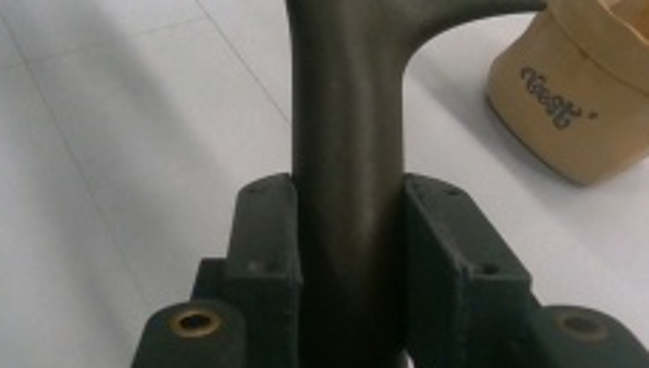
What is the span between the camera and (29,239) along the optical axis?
22.1 centimetres

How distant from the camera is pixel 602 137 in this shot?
0.263 metres

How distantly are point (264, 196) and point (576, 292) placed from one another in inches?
8.03

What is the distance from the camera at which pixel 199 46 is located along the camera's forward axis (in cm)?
30.0

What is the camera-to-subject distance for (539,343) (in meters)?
0.066

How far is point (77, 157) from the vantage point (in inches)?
9.72

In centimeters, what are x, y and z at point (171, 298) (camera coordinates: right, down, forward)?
(-5.5, 4.1, 21.7)

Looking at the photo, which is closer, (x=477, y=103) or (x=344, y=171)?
(x=344, y=171)

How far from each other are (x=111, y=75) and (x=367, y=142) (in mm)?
224

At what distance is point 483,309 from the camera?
69 millimetres

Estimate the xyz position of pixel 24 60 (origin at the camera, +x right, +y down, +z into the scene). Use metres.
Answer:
(-0.137, -0.056, 0.273)

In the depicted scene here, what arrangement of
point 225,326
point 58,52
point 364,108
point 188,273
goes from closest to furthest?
point 225,326, point 364,108, point 188,273, point 58,52

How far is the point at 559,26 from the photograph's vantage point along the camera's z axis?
258 millimetres

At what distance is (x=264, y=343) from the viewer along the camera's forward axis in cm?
6.9

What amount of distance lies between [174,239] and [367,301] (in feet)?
0.538

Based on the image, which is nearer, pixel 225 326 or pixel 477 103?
pixel 225 326

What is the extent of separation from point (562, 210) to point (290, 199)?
0.735ft

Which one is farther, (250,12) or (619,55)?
(250,12)

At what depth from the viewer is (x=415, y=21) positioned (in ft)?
0.297

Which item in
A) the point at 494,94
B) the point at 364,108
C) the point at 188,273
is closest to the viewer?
the point at 364,108

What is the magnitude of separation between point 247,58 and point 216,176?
0.249 ft

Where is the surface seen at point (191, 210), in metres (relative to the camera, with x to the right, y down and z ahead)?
(-0.053, 0.011, 0.242)

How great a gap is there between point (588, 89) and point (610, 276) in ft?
0.256
